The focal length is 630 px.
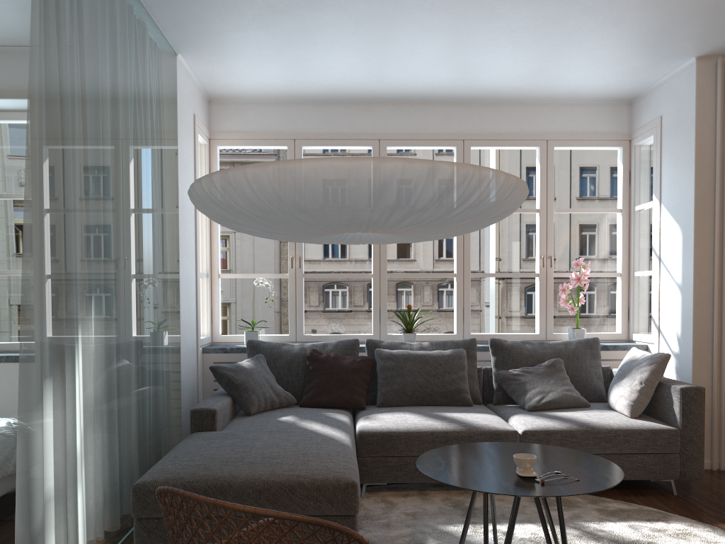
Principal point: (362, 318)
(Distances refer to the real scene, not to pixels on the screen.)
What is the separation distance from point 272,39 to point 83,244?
199cm

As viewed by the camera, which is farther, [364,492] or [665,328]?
[665,328]

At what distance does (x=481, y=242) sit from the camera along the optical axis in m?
57.3

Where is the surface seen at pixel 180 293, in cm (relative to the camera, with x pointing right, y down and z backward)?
(-121, -17, -418)

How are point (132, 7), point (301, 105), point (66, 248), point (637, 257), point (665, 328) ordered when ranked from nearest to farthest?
point (66, 248) → point (132, 7) → point (665, 328) → point (301, 105) → point (637, 257)

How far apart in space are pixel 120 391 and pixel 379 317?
2509 millimetres

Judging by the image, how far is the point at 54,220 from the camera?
236 cm

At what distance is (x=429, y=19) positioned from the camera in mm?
3616

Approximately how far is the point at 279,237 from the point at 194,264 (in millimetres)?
1969

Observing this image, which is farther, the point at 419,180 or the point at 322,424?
the point at 322,424

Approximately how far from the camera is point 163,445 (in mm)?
3758

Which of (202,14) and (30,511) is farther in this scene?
(202,14)

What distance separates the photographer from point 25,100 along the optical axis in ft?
7.08

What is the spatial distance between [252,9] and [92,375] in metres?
2.19

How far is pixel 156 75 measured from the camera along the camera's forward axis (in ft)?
12.0

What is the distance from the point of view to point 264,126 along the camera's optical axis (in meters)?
5.08

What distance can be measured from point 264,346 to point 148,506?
2.00 meters

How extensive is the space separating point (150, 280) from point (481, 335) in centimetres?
275

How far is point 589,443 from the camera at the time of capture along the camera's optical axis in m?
3.67

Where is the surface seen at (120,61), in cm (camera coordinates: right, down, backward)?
(-119, -126, -308)

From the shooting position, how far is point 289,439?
3.28 meters

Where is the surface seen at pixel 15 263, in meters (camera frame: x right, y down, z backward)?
(-1.15, -0.19, -2.08)

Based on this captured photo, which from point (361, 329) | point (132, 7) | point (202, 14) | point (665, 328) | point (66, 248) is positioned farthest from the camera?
point (361, 329)
